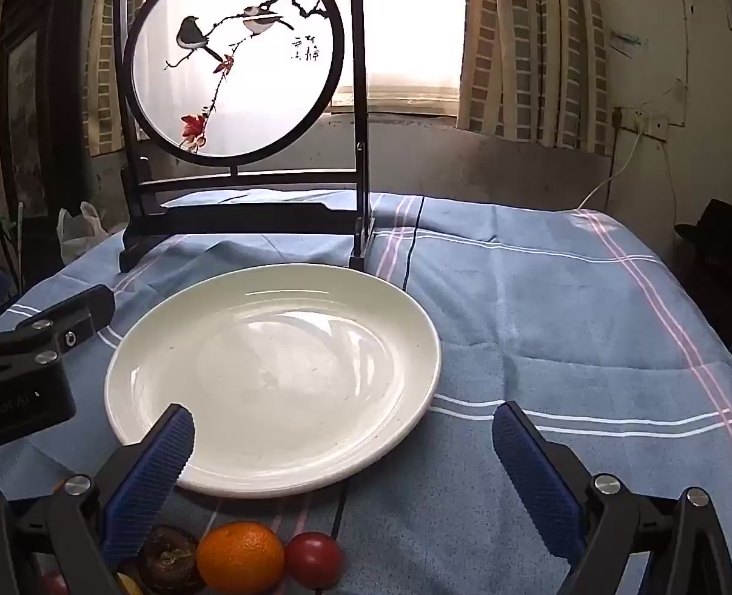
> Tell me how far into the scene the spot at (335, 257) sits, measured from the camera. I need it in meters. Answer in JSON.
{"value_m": 0.47}
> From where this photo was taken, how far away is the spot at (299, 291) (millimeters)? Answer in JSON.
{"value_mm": 364}
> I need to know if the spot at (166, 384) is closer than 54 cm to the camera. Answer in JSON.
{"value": true}
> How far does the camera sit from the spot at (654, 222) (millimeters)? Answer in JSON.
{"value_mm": 927}
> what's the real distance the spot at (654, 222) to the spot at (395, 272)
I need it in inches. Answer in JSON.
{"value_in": 41}
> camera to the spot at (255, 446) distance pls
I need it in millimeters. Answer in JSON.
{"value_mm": 220}
